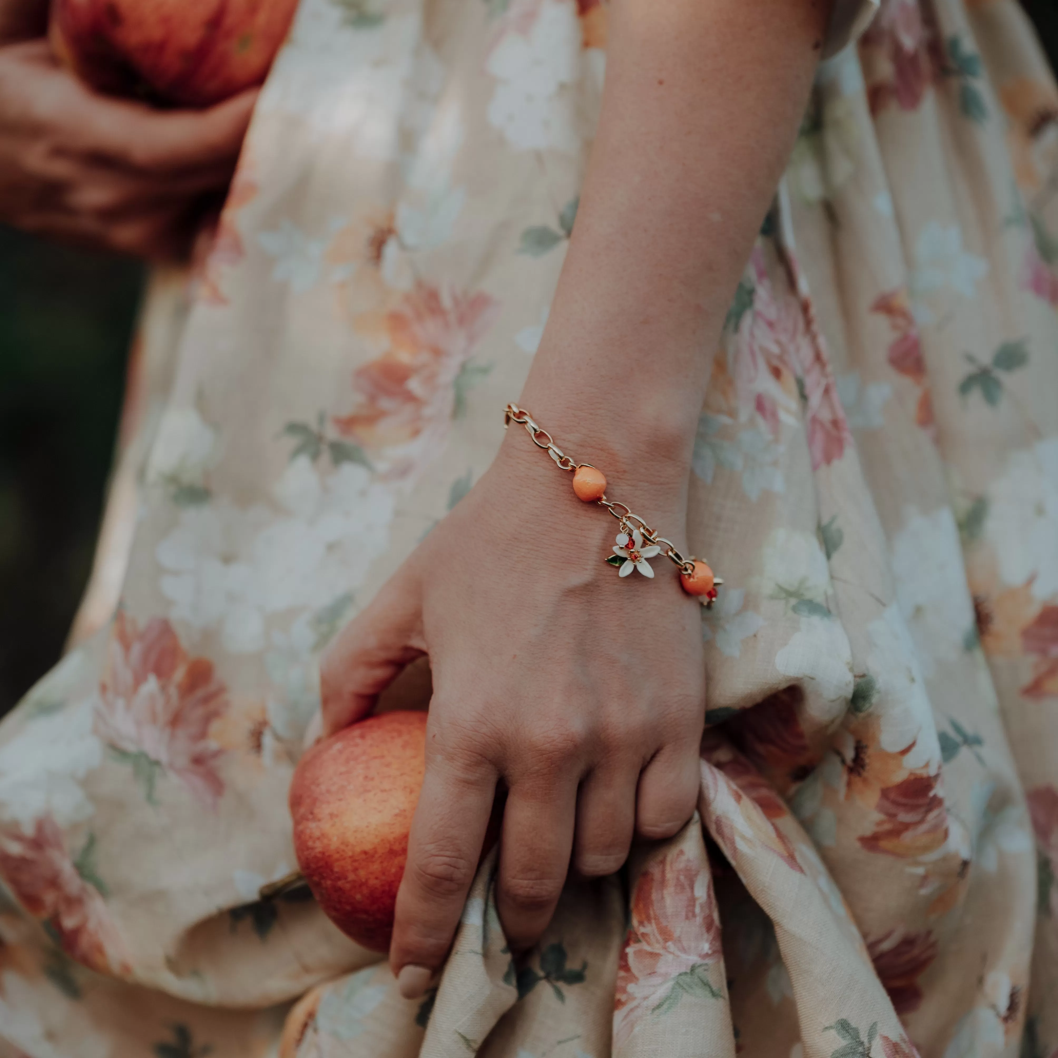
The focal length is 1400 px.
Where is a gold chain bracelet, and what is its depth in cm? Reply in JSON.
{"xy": [628, 523], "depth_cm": 35.4}
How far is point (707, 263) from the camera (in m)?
0.364
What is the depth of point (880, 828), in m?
0.373
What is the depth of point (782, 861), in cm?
35.1
